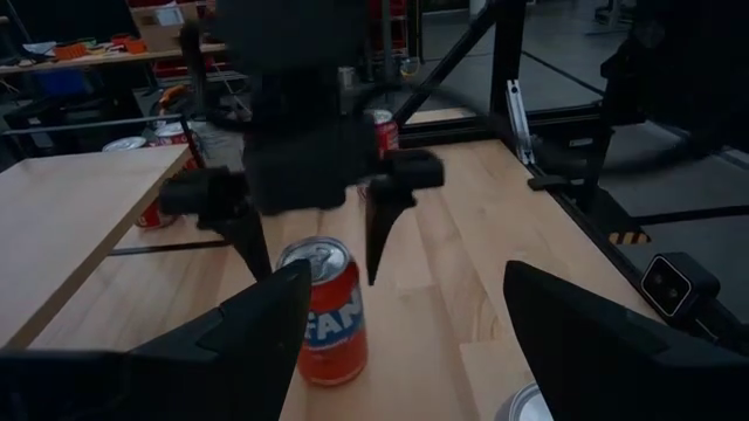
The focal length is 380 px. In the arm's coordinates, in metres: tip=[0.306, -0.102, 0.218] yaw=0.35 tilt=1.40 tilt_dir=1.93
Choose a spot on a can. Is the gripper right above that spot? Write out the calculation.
Can: at (324, 310)
Spot straight below the gripper: below the picture
Error right in the picture ≈ -0.054 m
Error up in the picture ≈ 0.111 m
Picture right, in the arm's axes = (cos(yaw), sin(yaw)) = (cos(0.35), sin(0.35)) = (0.939, 0.343)
Picture up, in the arm's axes = (-sin(yaw), cos(yaw)) = (-0.343, 0.939)
Move = error right × picture right + error up × picture up = -0.054 × (0.939, 0.343) + 0.111 × (-0.343, 0.939) = (-0.089, 0.086) m
Goal = tip + move = (0.306, -0.102) + (-0.089, 0.086) = (0.217, -0.016) m
Distance to move = √((-0.089)² + 0.086²) = 0.124 m
Lined up (within 0.02 m)? 0.124 ≥ 0.02, so no
